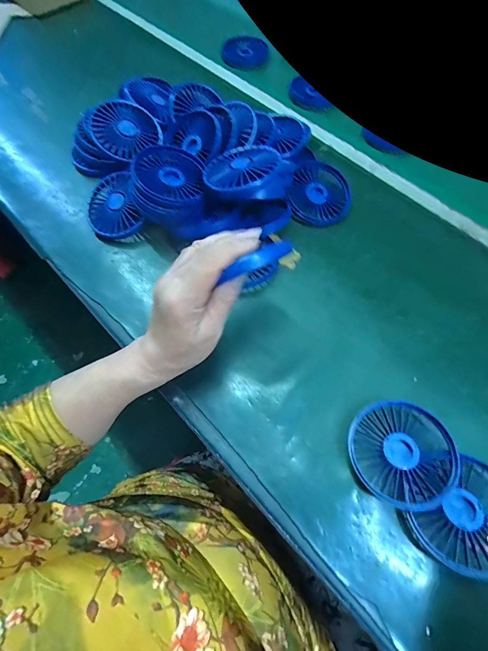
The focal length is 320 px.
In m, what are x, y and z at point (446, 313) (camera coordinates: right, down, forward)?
(0.226, -0.014, 0.360)

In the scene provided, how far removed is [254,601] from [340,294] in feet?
1.01

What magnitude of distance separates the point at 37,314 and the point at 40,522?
3.627 feet

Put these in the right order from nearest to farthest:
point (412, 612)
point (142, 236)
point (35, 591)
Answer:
point (35, 591), point (412, 612), point (142, 236)

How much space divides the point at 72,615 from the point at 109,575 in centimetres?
2.2

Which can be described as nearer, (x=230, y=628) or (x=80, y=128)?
(x=230, y=628)

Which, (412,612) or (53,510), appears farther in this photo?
(412,612)

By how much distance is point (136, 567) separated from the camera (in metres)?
0.20

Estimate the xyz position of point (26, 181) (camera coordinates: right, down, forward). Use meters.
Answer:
(-0.292, -0.193, 0.433)

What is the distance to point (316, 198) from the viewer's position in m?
0.42

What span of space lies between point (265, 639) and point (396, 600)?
0.359 ft

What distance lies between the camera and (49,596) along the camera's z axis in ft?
0.51

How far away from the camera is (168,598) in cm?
19.6

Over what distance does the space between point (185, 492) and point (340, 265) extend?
34.1cm

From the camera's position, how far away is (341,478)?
0.945 ft

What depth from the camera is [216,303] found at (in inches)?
9.89

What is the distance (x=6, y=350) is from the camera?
108.2 centimetres

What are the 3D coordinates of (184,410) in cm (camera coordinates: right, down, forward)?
(-5.8, 8.3, 31.7)

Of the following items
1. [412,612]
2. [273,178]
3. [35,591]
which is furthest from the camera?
[273,178]

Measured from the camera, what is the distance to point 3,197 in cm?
43.6

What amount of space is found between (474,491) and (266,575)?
0.20 metres

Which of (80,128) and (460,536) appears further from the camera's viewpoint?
(80,128)

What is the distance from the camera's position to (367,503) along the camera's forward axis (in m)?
0.28
